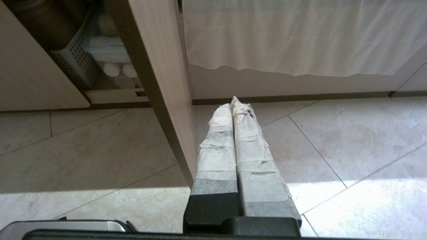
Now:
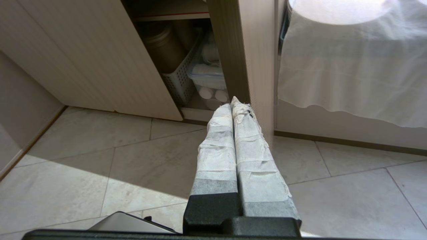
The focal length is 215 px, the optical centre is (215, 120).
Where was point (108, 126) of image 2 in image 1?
out of view
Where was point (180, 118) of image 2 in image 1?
[87, 104]
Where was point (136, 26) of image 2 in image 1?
out of view
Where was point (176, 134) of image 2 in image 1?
[86, 123]
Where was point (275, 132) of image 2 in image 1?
[193, 101]
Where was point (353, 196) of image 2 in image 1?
[268, 143]
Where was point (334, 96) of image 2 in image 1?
[238, 53]
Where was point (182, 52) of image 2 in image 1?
[72, 25]
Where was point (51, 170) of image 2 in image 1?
out of view
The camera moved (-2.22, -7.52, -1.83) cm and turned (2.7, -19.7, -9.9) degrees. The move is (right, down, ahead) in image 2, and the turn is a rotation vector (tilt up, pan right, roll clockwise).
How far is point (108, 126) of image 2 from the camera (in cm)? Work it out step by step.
Same point in image 1: out of view, so can't triangulate
Depth ≈ 119.3 cm
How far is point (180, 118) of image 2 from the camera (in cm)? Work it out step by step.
Same point in image 1: (87, 104)
Lens distortion: small
Corrected for the turn = (87, 104) rotated by (-2.7, 19.7, 9.9) degrees = (176, 102)
Parallax in y = 102 − 118 = -16 px
Pixels from centre = 102 − 120 = -18 px
Depth = (focal length × move down − pixels from centre × move ahead) / parallax = (215 × (-7.52) − (-18) × (-1.83)) / (-16) = (-1616.8 − 32.94) / (-16) = -1649.74 / (-16) = 103.1 cm
